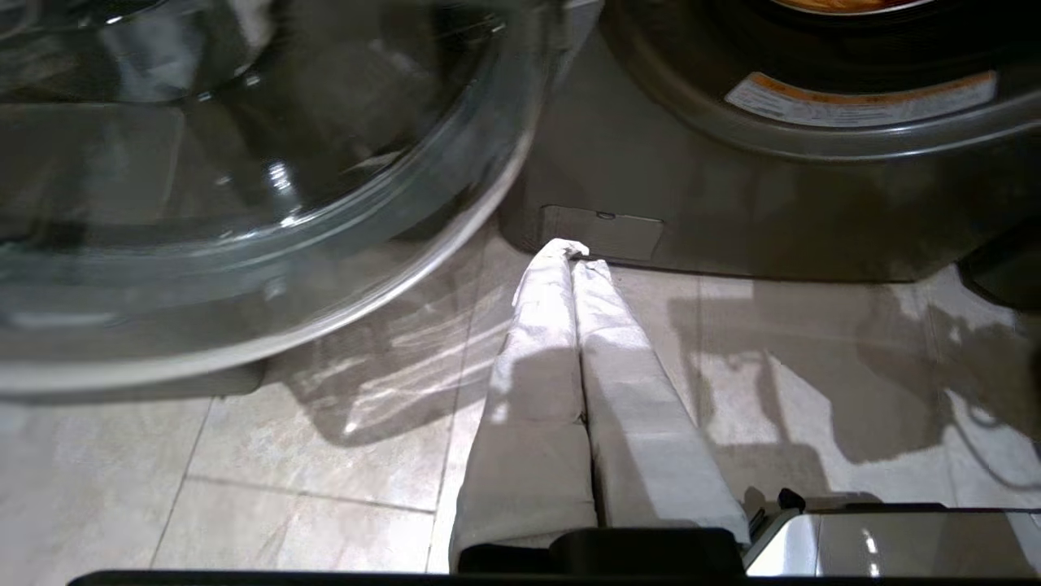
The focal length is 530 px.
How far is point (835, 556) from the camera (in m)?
0.43
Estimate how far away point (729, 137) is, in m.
0.54
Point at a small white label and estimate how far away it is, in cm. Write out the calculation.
Location: (793, 104)
Edge pixels: (725, 99), (992, 99)
Apparent span = 992 − 725 = 267 px
Actual span ≈ 24.9 cm
Depth = focal length × actual span / apparent span = 530 × 24.9 / 267 = 49.4 cm
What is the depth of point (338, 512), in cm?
67.1
